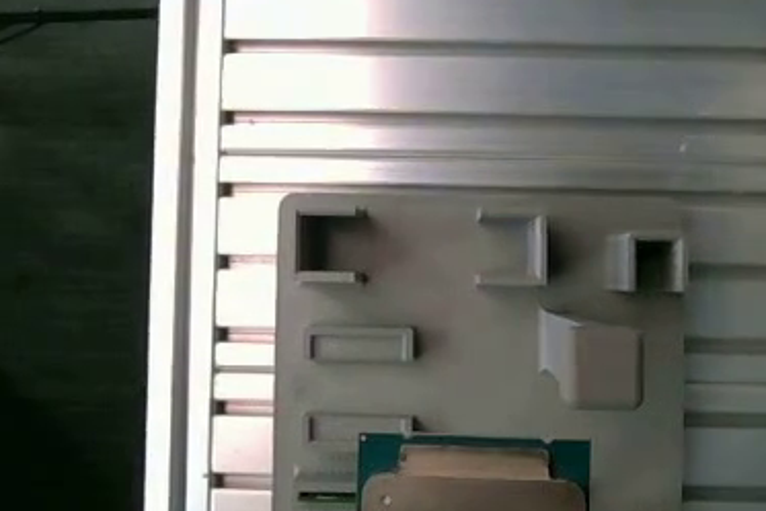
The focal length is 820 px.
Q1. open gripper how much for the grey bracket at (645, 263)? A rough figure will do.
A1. 0.04 metres

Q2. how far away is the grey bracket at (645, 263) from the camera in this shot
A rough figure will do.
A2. 0.42 metres

